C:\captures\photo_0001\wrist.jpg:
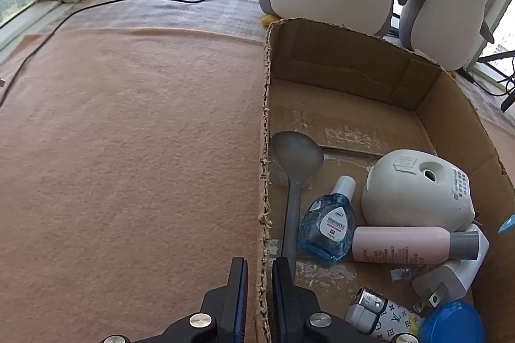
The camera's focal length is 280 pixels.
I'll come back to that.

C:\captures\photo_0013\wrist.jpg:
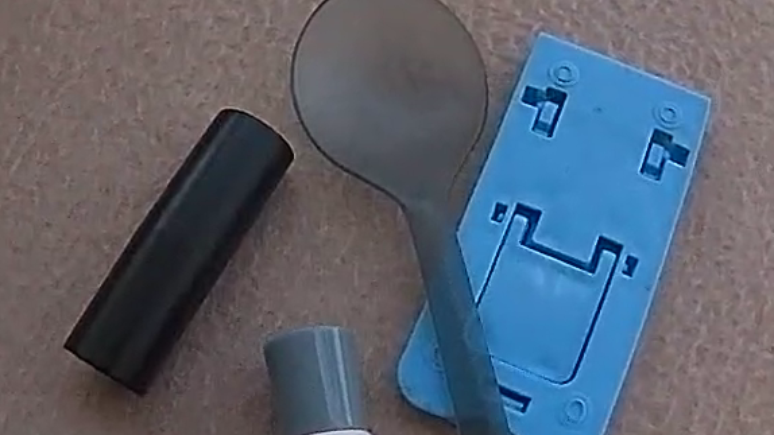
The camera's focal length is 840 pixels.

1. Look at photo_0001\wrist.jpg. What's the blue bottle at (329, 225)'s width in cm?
About 2.8 centimeters.
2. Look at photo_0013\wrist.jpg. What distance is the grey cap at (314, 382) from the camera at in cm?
About 12.3 centimeters.
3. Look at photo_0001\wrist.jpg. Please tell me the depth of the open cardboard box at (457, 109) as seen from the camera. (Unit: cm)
About 19.0 centimeters.
